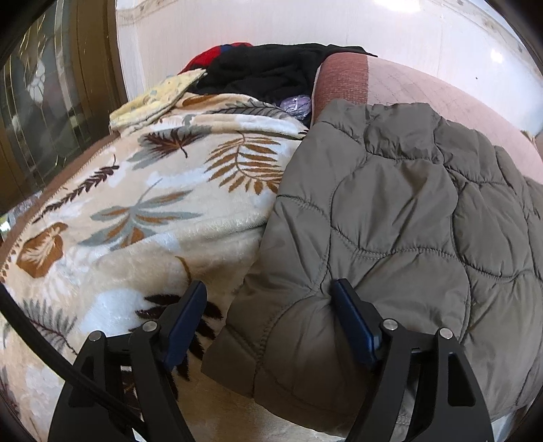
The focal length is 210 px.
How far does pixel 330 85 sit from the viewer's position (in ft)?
1.065

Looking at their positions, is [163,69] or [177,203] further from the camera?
[163,69]

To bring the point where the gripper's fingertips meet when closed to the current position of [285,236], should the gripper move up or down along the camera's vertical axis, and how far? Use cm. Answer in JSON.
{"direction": "up", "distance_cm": 3.0}

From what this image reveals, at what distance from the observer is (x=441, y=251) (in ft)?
0.305

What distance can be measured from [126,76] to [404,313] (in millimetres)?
1126

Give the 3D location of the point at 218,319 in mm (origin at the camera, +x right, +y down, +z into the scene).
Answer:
(-38, 67, 141)

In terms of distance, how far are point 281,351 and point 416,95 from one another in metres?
0.432

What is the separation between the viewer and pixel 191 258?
0.516ft

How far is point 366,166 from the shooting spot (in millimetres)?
143

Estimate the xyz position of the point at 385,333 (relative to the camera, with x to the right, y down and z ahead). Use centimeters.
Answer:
(4.3, 3.9, 6.2)

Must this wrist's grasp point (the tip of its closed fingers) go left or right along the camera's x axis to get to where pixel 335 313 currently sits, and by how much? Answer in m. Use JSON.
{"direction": "right", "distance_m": 0.031}

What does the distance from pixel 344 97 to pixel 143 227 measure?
382 mm

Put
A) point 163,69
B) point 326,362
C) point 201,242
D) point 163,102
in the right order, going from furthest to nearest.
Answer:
point 163,69, point 163,102, point 201,242, point 326,362

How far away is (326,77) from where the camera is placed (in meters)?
0.328

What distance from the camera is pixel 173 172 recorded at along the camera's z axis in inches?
10.72

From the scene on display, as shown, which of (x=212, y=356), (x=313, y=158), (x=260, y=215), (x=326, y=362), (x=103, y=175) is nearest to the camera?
(x=326, y=362)

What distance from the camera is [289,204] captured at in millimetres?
123

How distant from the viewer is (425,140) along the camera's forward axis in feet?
0.456

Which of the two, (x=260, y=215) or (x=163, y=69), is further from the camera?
(x=163, y=69)

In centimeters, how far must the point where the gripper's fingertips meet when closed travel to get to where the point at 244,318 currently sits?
3.8

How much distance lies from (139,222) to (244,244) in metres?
0.134

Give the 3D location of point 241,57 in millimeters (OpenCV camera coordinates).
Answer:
(-74, -438, 401)

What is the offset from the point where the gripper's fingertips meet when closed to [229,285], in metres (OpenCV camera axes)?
(-0.032, 0.010, 0.027)

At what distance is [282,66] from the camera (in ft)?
1.275

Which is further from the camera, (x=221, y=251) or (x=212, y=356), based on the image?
(x=221, y=251)

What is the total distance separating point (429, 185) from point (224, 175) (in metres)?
0.230

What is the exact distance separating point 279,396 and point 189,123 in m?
0.420
